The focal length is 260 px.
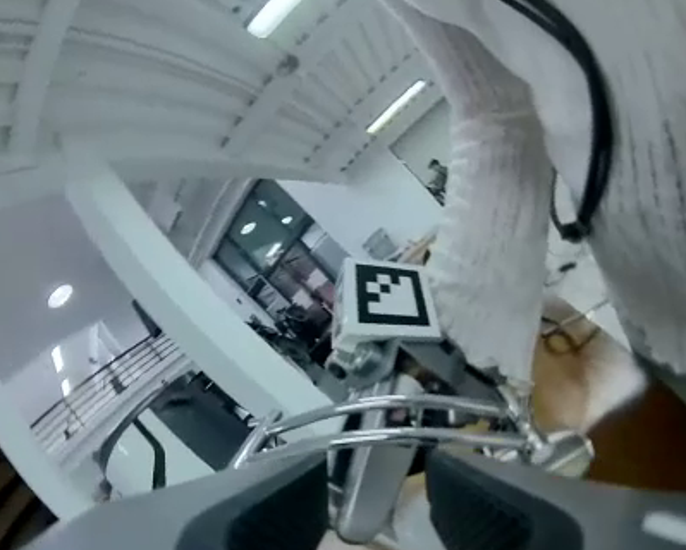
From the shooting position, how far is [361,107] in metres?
3.632

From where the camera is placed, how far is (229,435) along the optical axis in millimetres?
1141

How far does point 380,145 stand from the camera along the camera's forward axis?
15.899ft

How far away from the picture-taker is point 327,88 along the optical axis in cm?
276.2

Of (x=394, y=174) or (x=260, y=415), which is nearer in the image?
(x=260, y=415)

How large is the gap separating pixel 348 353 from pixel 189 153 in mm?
2434

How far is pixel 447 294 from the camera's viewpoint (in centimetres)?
19.9

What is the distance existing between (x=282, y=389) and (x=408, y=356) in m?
1.080

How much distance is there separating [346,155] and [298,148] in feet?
4.926

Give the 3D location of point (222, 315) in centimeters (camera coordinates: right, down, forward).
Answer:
(-56.1, 17.3, 115.6)

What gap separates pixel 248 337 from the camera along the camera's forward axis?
3.821 feet

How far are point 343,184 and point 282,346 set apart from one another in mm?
3454

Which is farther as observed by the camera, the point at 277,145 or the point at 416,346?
the point at 277,145

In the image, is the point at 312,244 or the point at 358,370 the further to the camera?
the point at 312,244

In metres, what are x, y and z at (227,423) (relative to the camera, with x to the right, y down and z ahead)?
(-0.633, 0.758, 1.185)

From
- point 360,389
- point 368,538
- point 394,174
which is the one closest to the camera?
point 368,538

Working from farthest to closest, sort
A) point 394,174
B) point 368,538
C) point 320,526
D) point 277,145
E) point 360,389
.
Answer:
point 394,174 > point 277,145 > point 360,389 > point 368,538 > point 320,526

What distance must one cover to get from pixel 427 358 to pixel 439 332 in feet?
0.068

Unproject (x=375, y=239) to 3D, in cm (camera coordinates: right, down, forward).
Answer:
(66.4, -73.9, 536.7)

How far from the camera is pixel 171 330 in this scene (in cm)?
111.2

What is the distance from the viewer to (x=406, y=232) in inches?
201.78

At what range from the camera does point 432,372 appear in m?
0.150

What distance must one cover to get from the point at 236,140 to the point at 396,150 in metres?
3.391
